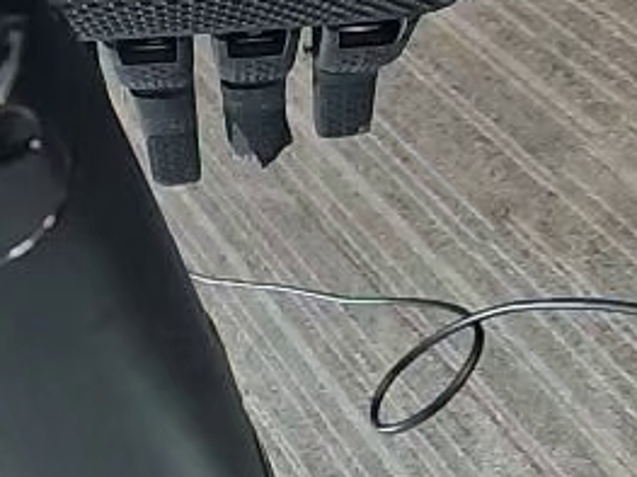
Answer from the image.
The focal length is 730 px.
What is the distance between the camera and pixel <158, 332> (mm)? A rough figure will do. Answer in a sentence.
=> It's about 76 mm away.
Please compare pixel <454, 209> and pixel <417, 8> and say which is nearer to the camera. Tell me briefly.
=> Pixel <417, 8>, it seems.
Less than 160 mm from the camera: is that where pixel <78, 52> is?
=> yes
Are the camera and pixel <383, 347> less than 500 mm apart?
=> no
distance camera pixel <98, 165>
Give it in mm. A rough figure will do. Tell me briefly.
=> Roughly 67 mm.
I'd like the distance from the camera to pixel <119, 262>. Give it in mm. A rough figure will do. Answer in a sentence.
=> I'd estimate 71 mm.
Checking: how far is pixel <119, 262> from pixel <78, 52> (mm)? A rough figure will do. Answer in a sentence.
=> The distance is about 21 mm.
